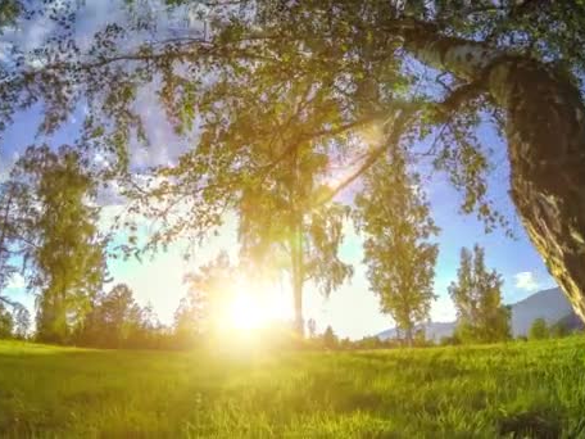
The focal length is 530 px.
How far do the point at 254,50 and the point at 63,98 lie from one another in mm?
2208

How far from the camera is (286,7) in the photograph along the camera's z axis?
5.49m

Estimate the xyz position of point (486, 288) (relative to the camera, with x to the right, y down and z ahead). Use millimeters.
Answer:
(25315, 8934, 68055)

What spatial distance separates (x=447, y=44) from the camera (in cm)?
465

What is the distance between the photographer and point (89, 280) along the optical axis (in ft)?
18.9

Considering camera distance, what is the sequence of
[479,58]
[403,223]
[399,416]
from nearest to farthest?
[479,58] < [399,416] < [403,223]

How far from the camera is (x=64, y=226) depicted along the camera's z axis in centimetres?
584

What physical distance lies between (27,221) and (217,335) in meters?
20.1

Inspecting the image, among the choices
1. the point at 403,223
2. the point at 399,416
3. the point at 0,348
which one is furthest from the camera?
the point at 0,348

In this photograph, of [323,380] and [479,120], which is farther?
[323,380]

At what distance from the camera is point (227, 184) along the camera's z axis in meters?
6.39

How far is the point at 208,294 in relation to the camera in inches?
2360

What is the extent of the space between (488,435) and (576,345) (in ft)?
31.0

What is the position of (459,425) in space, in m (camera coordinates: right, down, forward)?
(1.61, 1.98, 5.04)

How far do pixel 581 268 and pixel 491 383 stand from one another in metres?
5.32

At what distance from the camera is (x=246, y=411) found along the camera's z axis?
640 centimetres

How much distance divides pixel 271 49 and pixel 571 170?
381 cm

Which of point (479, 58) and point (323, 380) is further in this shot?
point (323, 380)

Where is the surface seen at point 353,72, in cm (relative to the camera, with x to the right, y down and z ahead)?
(65, -156, 559)

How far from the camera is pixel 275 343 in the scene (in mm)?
27802

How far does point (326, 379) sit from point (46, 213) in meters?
5.04

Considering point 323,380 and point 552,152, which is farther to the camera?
point 323,380

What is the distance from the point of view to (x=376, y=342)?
33.2 metres
